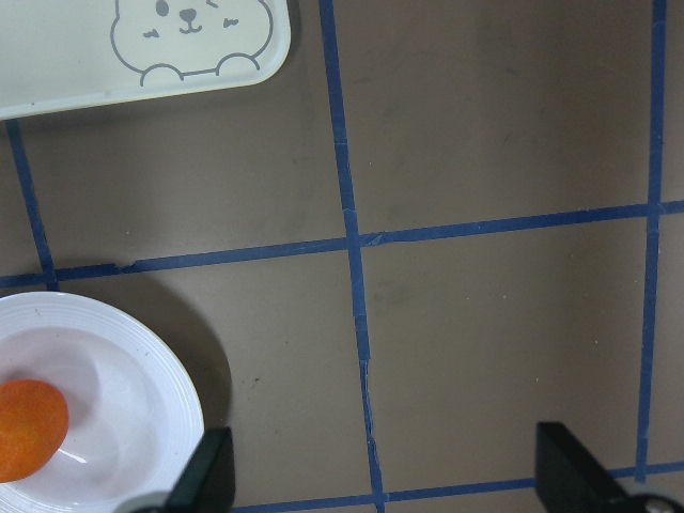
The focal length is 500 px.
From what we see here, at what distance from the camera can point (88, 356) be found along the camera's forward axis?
0.409 metres

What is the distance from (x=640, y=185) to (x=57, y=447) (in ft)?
1.645

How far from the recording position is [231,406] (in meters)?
0.432

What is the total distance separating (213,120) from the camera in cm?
37.1

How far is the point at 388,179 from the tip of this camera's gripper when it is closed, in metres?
0.253

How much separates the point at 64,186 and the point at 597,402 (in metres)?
0.476

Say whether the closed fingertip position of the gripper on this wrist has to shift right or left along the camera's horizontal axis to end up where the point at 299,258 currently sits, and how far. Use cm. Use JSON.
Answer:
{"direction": "left", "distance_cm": 4.7}

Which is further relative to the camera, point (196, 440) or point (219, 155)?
point (196, 440)

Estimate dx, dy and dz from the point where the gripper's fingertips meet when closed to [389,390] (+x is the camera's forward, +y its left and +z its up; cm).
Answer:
(26.9, -2.7, -5.8)

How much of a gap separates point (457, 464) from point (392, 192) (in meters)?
0.253

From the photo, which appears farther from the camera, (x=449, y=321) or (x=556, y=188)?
(x=449, y=321)

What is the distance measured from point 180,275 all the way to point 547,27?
33.5 centimetres

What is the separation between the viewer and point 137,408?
1.389ft

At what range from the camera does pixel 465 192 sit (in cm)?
38.6

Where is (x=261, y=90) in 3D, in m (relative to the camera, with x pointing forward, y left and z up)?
(0.366, 0.061, 0.122)

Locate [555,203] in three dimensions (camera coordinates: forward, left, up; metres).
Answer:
(0.388, -0.165, 0.041)

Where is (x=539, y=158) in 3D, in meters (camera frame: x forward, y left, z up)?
(0.379, -0.149, 0.075)

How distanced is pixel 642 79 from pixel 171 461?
476 millimetres

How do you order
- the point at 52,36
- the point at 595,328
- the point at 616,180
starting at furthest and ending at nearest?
the point at 595,328
the point at 616,180
the point at 52,36

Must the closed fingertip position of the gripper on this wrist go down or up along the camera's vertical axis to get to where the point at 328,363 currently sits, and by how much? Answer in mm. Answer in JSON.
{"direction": "down", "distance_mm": 34}

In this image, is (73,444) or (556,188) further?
(73,444)

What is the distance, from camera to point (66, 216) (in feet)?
1.279

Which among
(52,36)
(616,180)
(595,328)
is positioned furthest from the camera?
(595,328)

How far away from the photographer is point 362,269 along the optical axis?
0.401 m

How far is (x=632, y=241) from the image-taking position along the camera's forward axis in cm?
39.6

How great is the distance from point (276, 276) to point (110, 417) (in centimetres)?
19.2

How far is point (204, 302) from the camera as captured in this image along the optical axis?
408mm
